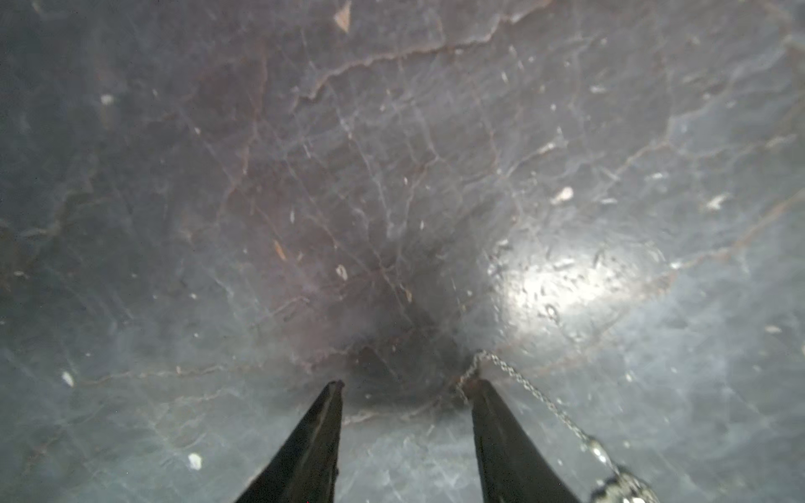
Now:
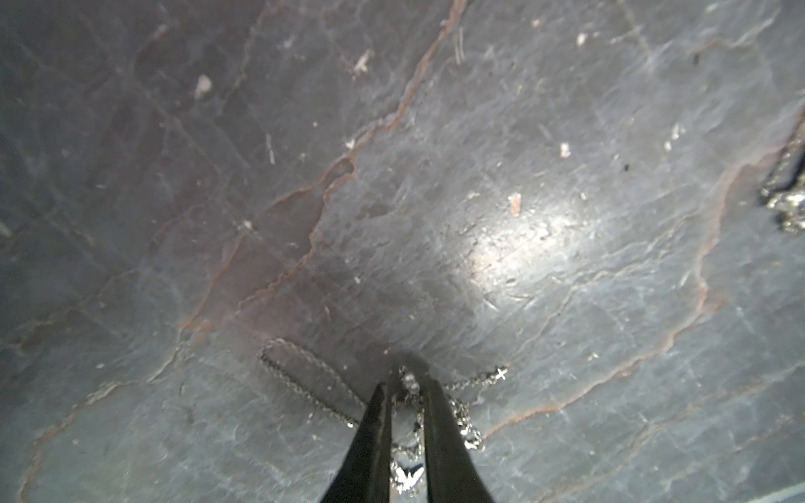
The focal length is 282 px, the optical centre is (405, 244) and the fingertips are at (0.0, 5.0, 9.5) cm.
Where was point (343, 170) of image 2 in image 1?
[658, 285]
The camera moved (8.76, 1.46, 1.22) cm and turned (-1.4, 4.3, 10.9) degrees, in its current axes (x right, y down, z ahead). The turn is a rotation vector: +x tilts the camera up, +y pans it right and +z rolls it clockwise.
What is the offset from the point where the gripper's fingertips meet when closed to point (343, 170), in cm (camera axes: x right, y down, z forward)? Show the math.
Match in image 1: (658, 285)
Lens distortion: small
With the camera's turn undone = (658, 285) rotated by (1.4, -4.3, -10.9) degrees = (624, 232)
Shift in x = 624 - 343 = 281 px
Pixels from centre = 624 - 405 = 219 px
Depth = (focal length * move right - pixels from centre * move ahead) / shift = (282 * 8.76 - 219 * 1.22) / 281 = (2470.32 - 267.18) / 281 = 2203.14 / 281 = 7.8 cm
Right of the camera ~ -1.7 cm
Down from the camera ~ -1.9 cm
From the fingertips = (right, down, depth) - fingertips = (-1.7, -1.9, 7.8) - (0.0, 5.0, 9.5) = (-1.7, -6.9, -1.7) cm
Is that point where the fingertips would close? no
